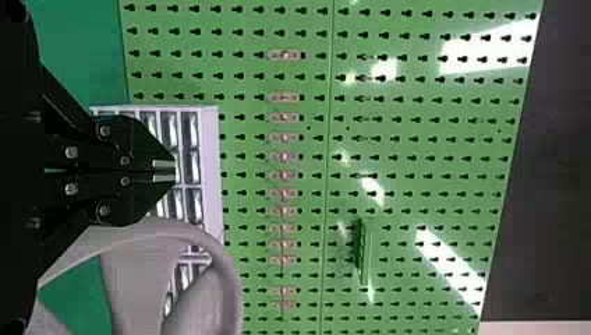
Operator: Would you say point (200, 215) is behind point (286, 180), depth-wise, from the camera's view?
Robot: No.
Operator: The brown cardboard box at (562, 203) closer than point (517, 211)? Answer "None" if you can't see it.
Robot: None
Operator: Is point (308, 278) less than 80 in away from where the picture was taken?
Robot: Yes.
